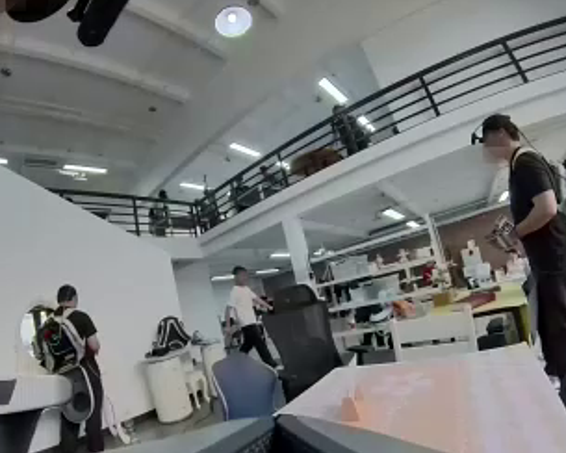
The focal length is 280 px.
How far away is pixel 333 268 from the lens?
4.233 metres

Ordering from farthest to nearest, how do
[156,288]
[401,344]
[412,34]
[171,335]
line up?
[412,34] → [156,288] → [171,335] → [401,344]

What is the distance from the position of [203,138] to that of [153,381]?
5562 mm

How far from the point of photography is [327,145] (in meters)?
4.803

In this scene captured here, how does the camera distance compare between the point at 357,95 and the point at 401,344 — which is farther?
the point at 357,95

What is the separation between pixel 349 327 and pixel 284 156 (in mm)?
3133

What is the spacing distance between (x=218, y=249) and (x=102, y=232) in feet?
9.158

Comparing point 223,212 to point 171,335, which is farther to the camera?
point 223,212

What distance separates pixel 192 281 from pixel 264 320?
5.195m

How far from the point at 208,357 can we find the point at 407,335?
2802 millimetres

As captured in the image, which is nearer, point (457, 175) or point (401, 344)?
point (401, 344)

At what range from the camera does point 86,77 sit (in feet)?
15.738

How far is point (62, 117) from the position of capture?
5209mm

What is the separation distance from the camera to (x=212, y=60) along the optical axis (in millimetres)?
5804

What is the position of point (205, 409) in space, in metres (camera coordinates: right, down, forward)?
(-0.971, 2.206, 2.889)

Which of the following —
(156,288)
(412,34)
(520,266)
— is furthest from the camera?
(520,266)

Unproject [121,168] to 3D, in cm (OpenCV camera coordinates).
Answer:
(-457.7, -179.9, 748.4)

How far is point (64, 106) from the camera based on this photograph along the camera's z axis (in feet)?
16.778

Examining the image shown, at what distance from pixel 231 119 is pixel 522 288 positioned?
6.044 metres

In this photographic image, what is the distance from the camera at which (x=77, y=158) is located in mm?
6556

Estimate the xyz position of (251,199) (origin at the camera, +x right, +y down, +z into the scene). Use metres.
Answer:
(-0.631, -0.548, 5.673)

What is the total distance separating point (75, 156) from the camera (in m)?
6.456

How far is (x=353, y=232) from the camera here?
703.8 centimetres
